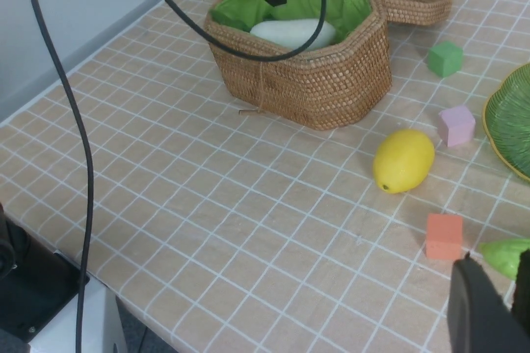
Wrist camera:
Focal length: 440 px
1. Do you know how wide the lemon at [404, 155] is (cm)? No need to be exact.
6cm
